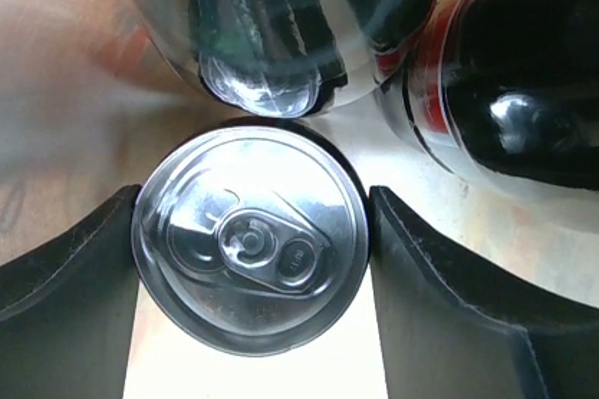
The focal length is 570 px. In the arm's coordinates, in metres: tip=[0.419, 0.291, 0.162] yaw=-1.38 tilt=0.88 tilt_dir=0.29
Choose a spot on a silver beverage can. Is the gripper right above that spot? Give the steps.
Silver beverage can: pixel (252, 221)
Spot straight below the gripper: (256, 195)
Gap right in the picture ≈ 0.003 m
Gap up in the picture ≈ -0.003 m
Picture right, in the arm's axes = (cos(yaw), sin(yaw)) = (cos(-1.38), sin(-1.38)) = (0.190, -0.982)
Picture up, in the arm's axes = (-sin(yaw), cos(yaw)) = (0.982, 0.190)
Move = gap right × picture right + gap up × picture up = 0.003 × (0.190, -0.982) + (-0.003) × (0.982, 0.190) = (-0.002, -0.004) m
Target = tip + move = (0.419, 0.291) + (-0.002, -0.004) = (0.417, 0.287) m
Distance to move = √((-0.002)² + (-0.004)²) = 0.004 m
Lined up (within 0.02 m)? 0.004 < 0.02, so yes
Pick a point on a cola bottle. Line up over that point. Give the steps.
Cola bottle: pixel (570, 82)
Spot straight below the gripper: (256, 195)
Gap right in the picture ≈ 0.055 m
Gap up in the picture ≈ 0.024 m
Picture right, in the arm's axes = (cos(yaw), sin(yaw)) = (cos(-1.38), sin(-1.38)) = (0.190, -0.982)
Picture up, in the arm's axes = (-sin(yaw), cos(yaw)) = (0.982, 0.190)
Move = gap right × picture right + gap up × picture up = 0.055 × (0.190, -0.982) + 0.024 × (0.982, 0.190) = (0.034, -0.049) m
Target = tip + move = (0.419, 0.291) + (0.034, -0.049) = (0.453, 0.242) m
Distance to move = √(0.034² + (-0.049)²) = 0.060 m
Already lined up (within 0.02 m)? 0.060 ≥ 0.02, so no
